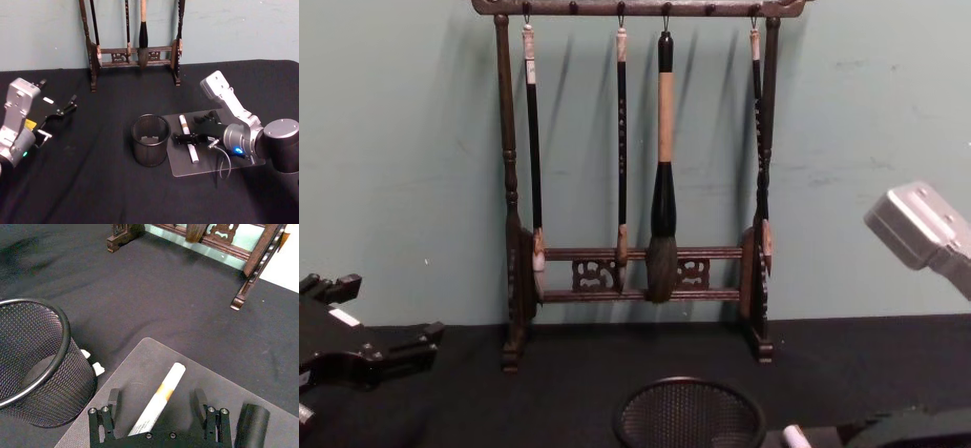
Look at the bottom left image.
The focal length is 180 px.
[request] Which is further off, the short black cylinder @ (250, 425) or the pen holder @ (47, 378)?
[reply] The short black cylinder.
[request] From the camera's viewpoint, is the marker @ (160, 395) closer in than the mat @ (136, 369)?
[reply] Yes.
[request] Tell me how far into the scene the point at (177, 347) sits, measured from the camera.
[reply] 23.4 cm.
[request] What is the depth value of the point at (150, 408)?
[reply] 17.6 cm.
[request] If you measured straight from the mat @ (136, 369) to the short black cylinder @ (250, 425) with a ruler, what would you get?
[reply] 12.6 cm.
